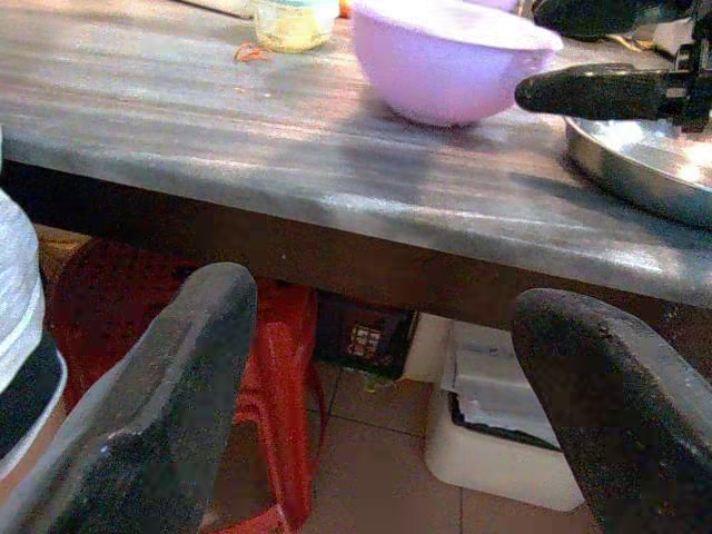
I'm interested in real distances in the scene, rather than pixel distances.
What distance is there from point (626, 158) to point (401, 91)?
5.45 inches

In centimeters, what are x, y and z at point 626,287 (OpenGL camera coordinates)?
(13.2, -1.1, -22.4)

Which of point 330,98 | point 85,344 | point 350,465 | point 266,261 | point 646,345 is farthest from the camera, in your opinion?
point 350,465

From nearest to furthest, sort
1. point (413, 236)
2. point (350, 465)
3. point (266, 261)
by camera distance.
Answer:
point (413, 236), point (266, 261), point (350, 465)

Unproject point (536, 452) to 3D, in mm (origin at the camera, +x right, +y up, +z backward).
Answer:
(283, -301, -727)

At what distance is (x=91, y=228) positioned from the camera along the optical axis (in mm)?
275

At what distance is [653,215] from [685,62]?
83mm

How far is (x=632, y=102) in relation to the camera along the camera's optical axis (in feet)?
0.70

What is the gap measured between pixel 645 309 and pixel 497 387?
527 millimetres

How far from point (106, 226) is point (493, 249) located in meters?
0.23

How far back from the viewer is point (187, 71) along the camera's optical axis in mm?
338

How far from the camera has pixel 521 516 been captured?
847mm

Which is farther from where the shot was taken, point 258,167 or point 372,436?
point 372,436

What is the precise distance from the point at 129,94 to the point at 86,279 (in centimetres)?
30.4

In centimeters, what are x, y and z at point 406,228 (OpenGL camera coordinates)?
(2.3, 1.9, -22.8)

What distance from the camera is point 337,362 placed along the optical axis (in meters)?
1.05

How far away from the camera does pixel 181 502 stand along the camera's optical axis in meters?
0.07

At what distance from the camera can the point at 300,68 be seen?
0.38m

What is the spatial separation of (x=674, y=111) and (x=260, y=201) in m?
0.20

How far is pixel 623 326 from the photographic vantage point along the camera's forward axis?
7.5 centimetres

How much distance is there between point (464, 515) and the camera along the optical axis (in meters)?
0.84

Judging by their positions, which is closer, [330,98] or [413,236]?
[413,236]

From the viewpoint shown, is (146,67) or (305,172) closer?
(305,172)
